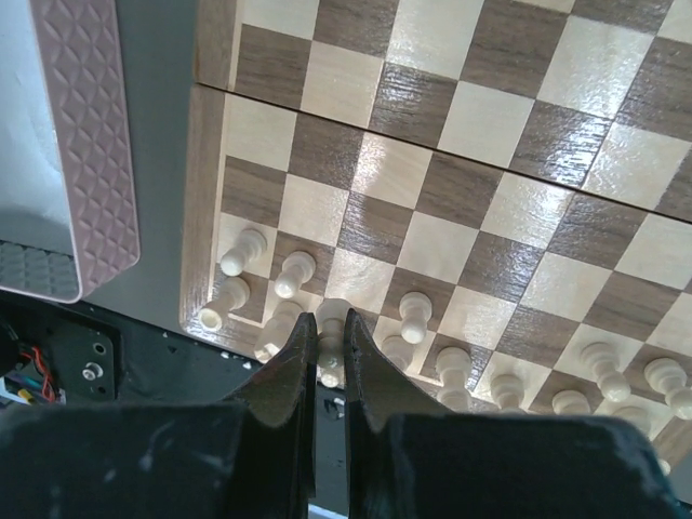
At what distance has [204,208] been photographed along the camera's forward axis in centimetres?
21.4

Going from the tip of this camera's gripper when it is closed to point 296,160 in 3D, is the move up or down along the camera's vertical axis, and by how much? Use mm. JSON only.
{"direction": "up", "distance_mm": 67}

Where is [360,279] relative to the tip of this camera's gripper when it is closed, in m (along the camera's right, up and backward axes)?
(0.011, 0.012, -0.066)

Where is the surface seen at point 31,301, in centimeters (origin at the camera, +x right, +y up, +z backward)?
(-22.4, -2.7, -29.9)

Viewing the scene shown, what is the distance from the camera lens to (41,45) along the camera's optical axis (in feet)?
0.560

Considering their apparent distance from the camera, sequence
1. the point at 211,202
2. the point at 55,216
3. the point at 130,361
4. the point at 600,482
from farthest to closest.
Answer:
the point at 130,361 > the point at 55,216 > the point at 211,202 > the point at 600,482

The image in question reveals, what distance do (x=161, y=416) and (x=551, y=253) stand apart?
189 mm

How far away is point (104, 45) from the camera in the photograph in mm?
202

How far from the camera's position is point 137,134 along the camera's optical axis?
0.232 m

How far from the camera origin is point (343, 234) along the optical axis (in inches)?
8.09

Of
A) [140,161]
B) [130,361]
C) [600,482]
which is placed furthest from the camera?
[130,361]

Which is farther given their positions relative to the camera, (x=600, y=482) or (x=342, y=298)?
(x=342, y=298)

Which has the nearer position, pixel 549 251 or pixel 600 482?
pixel 600 482

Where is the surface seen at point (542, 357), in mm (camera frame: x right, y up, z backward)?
(99, -48, -213)

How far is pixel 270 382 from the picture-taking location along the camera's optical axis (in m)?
0.086

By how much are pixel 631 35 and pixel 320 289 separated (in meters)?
0.166

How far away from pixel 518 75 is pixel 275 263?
0.139m

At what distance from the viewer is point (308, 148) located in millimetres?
191

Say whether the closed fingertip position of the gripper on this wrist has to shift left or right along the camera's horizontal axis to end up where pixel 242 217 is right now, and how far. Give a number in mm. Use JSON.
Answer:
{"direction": "left", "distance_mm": 48}

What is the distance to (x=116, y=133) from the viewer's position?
22.2 centimetres

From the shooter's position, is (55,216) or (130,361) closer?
(55,216)

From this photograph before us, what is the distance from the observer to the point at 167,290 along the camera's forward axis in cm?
27.4

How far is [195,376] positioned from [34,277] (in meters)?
0.119

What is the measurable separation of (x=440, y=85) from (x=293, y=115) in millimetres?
63

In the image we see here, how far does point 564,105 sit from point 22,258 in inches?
12.35

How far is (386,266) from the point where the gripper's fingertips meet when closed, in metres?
0.066

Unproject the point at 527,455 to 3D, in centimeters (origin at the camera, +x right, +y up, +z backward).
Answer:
(1.4, -1.5, -3.2)
